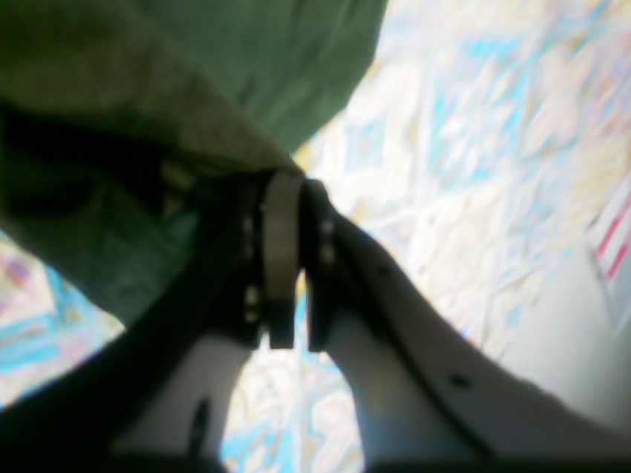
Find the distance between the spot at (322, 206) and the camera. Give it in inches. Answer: Roughly 3.9 inches.
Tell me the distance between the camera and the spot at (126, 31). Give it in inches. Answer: Roughly 4.4 inches.
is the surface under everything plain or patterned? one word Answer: Patterned
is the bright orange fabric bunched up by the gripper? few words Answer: No, the fabric's dark green.
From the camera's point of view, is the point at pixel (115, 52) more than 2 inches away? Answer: Yes.
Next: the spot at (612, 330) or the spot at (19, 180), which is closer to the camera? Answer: The spot at (19, 180).
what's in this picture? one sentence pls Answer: A blurry close-up of dark gripper fingers at some crumpled dark green fabric, over a pale surface with a blue, yellow and pink pattern.
